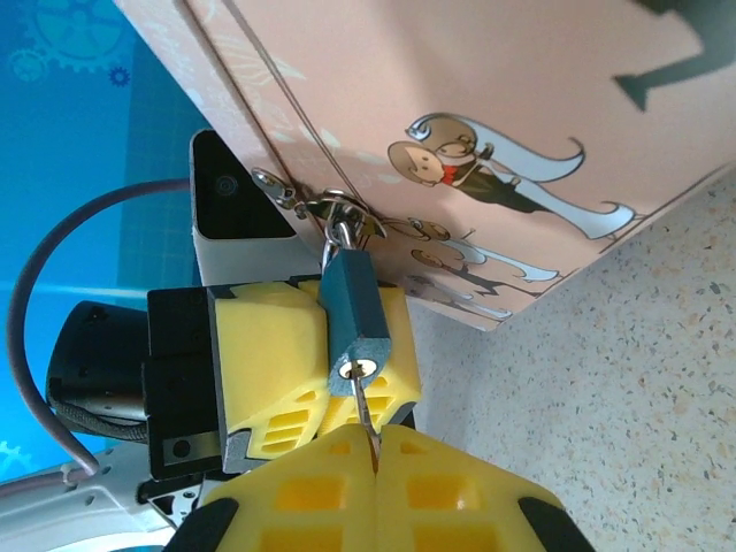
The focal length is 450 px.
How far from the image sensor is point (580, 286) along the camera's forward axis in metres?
0.242

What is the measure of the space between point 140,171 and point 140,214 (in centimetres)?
6.5

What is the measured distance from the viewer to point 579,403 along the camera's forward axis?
235mm

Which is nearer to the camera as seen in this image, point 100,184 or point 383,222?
point 383,222

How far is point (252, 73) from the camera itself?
7.2cm

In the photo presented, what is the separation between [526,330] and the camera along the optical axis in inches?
11.45

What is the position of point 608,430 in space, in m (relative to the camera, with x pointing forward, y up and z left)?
(0.212, -0.071, -0.114)

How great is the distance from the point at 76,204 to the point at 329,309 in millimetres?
719

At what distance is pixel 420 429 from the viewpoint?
473 mm

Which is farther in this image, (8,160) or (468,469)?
(8,160)

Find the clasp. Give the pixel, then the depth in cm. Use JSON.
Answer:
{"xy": [334, 219], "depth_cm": 10.9}

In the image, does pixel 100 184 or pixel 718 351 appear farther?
pixel 100 184

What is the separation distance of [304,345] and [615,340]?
174mm

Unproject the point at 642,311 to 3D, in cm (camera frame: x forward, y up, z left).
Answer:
(19.9, -1.4, -12.1)

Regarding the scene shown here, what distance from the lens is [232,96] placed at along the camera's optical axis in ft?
0.254

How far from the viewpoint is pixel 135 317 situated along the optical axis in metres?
0.233

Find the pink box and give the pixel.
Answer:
[495,104]

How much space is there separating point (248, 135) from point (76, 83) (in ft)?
2.471

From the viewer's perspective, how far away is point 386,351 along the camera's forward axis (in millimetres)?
92

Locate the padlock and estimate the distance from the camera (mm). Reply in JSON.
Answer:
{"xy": [354, 313], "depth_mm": 91}

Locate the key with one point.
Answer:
(363, 406)
